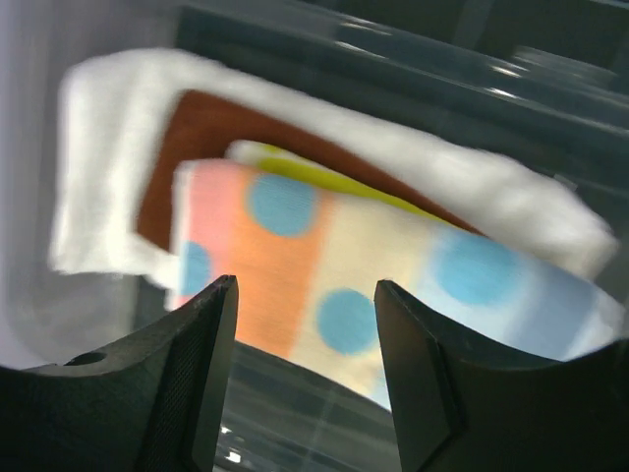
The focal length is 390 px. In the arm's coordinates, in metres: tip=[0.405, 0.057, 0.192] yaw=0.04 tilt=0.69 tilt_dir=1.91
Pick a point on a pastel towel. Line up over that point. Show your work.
Pastel towel: pixel (309, 250)
Spot straight below the gripper: (345, 233)
Offset right in the picture ≈ -0.023 m
Offset up in the picture ≈ -0.011 m
Picture right, in the arm's axes = (cos(yaw), sin(yaw)) = (cos(0.04), sin(0.04)) = (0.999, 0.040)
Picture up, in the arm's axes = (-sin(yaw), cos(yaw)) = (-0.040, 0.999)
Move = offset right * picture right + offset up * picture up = -0.023 * (0.999, 0.040) + (-0.011) * (-0.040, 0.999) = (-0.023, -0.012) m
Target = tip + move = (0.405, 0.057) + (-0.023, -0.012) = (0.382, 0.045) m
Distance to move = sqrt((-0.023)^2 + (-0.012)^2) = 0.026 m
Lined up to begin with (within 0.02 m)? 0.026 >= 0.02, so no
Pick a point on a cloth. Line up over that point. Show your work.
Cloth: pixel (271, 159)
Spot straight below the gripper: (345, 233)
Offset right in the picture ≈ -0.050 m
Offset up in the picture ≈ 0.045 m
Picture right, in the arm's axes = (cos(yaw), sin(yaw)) = (cos(0.04), sin(0.04)) = (0.999, 0.040)
Picture up, in the arm's axes = (-sin(yaw), cos(yaw)) = (-0.040, 0.999)
Move = offset right * picture right + offset up * picture up = -0.050 * (0.999, 0.040) + 0.045 * (-0.040, 0.999) = (-0.052, 0.043) m
Target = tip + move = (0.405, 0.057) + (-0.052, 0.043) = (0.353, 0.100) m
Distance to move = sqrt((-0.052)^2 + 0.043^2) = 0.067 m
Lined up to begin with (within 0.02 m)? 0.067 >= 0.02, so no
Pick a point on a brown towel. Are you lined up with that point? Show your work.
Brown towel: pixel (208, 122)
Spot straight below the gripper: (345, 233)
Offset right in the picture ≈ -0.102 m
Offset up in the picture ≈ 0.070 m
Picture right, in the arm's axes = (cos(yaw), sin(yaw)) = (cos(0.04), sin(0.04)) = (0.999, 0.040)
Picture up, in the arm's axes = (-sin(yaw), cos(yaw)) = (-0.040, 0.999)
Move = offset right * picture right + offset up * picture up = -0.102 * (0.999, 0.040) + 0.070 * (-0.040, 0.999) = (-0.105, 0.066) m
Target = tip + move = (0.405, 0.057) + (-0.105, 0.066) = (0.300, 0.123) m
Distance to move = sqrt((-0.105)^2 + 0.066^2) = 0.124 m
Lined up (within 0.02 m)? 0.124 >= 0.02, so no
